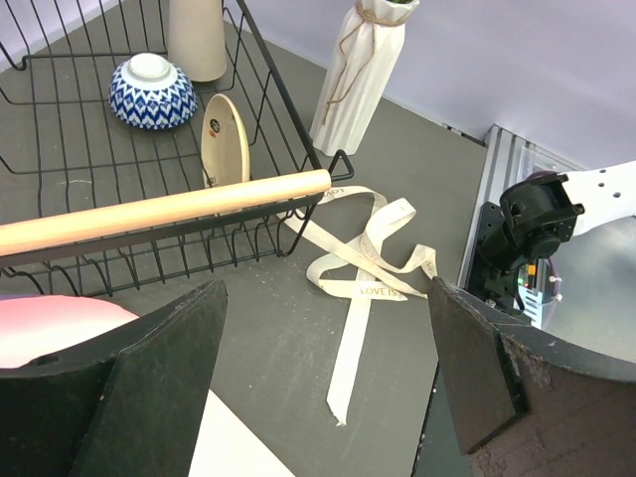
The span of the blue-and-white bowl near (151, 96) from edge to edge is 11 centimetres.
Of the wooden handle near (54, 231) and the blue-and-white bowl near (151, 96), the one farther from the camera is the blue-and-white bowl.
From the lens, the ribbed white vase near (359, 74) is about 48 centimetres away.
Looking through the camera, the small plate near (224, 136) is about 47 centimetres away.
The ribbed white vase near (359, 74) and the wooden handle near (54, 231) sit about 38 centimetres from each other.
